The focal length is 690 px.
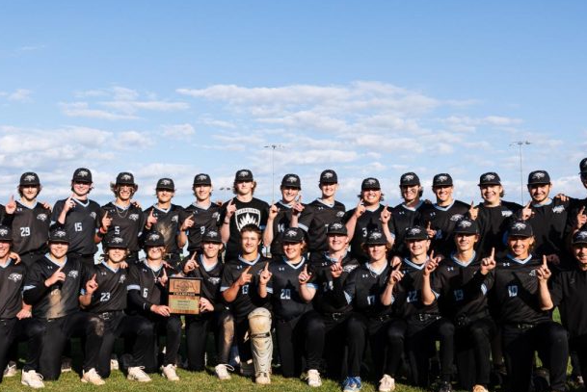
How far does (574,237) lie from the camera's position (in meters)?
8.24

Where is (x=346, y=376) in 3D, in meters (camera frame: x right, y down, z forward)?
(0.63, 2.21, 8.44)

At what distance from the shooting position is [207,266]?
380 inches

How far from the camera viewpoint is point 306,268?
9443 mm

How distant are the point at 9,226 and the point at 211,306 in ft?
10.6

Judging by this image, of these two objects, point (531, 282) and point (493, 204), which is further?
point (493, 204)

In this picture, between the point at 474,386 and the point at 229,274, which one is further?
the point at 229,274

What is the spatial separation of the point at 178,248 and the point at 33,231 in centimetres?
236

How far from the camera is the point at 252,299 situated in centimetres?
946

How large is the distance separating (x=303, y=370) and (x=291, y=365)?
0.63ft

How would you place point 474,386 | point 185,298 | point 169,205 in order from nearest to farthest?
point 474,386
point 185,298
point 169,205

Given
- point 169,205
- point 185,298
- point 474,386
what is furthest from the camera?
point 169,205

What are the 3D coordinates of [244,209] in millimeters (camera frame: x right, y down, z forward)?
(-778, 218, 10667)

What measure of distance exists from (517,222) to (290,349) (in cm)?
329

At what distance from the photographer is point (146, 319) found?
9.27 m

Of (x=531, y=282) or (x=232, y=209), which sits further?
(x=232, y=209)

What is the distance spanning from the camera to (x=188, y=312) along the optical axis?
9252mm

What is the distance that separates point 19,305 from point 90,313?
92 cm

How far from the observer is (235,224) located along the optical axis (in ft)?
34.5

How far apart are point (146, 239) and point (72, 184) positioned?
5.02 feet

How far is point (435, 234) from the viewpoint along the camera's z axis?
9.81 m

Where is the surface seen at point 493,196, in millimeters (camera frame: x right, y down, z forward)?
(2802, 12, 10023)

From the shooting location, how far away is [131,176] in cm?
1077
